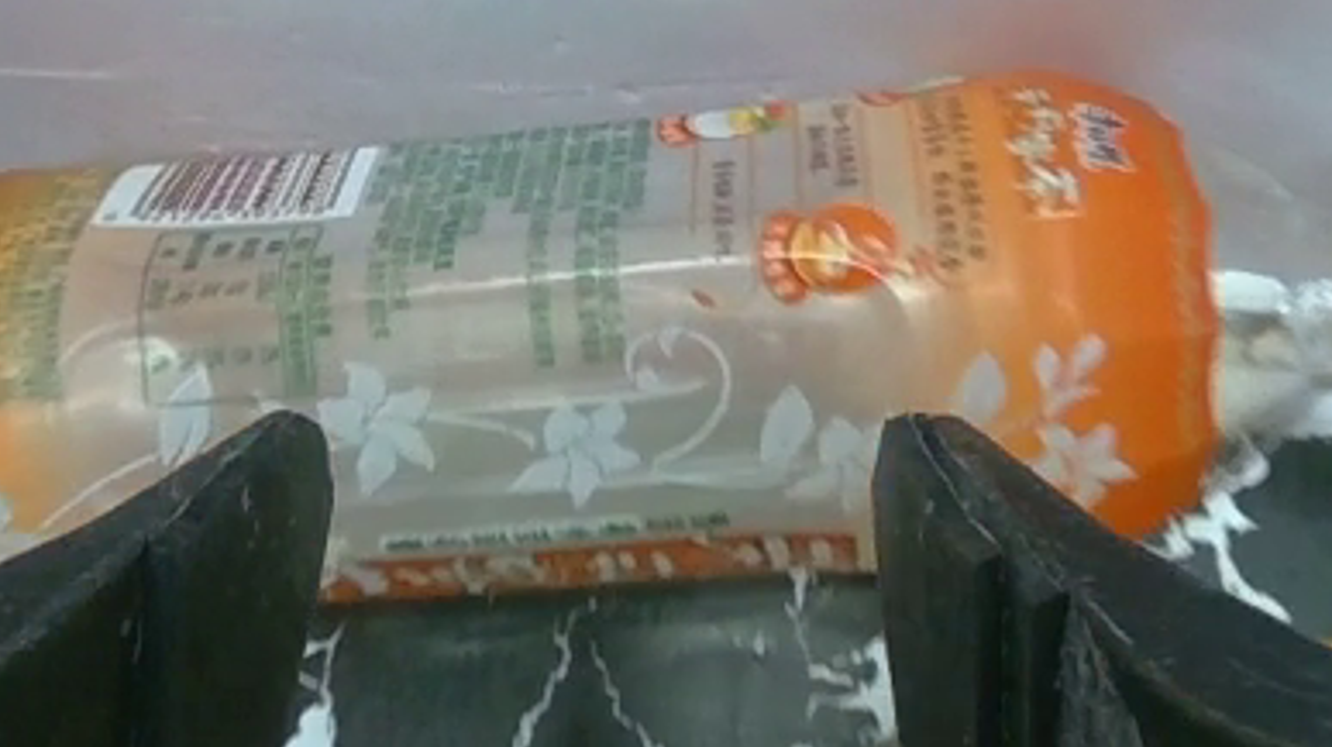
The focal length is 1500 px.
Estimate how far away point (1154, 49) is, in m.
0.194
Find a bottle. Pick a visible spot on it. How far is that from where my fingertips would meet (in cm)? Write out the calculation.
Where the fingertips would meet: pixel (593, 446), depth ≈ 14.9 cm
Bottle: pixel (597, 325), depth ≈ 17.5 cm
Forward = object depth - fingertip depth = 17.5 - 14.9 = 2.6 cm
Right of the fingertips ≈ -0.1 cm
Down from the fingertips ≈ -1.1 cm
Distance = √(forward² + right² + down²) = √(2.6² + (-0.1)² + (-1.1)²) = 2.8 cm
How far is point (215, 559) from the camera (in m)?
0.115
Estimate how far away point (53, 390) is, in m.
0.180
